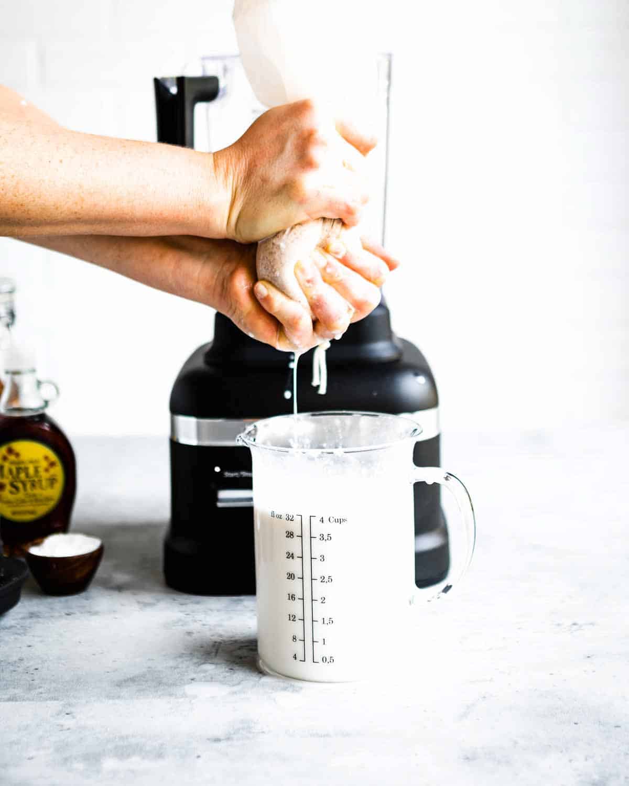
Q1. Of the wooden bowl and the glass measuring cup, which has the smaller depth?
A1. the glass measuring cup

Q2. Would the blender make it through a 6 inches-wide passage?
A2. no

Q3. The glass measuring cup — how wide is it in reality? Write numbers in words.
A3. five inches

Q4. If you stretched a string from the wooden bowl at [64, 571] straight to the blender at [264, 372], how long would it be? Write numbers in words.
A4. eight inches

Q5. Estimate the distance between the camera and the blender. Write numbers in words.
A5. forty-three inches

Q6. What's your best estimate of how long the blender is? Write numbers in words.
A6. sixteen inches

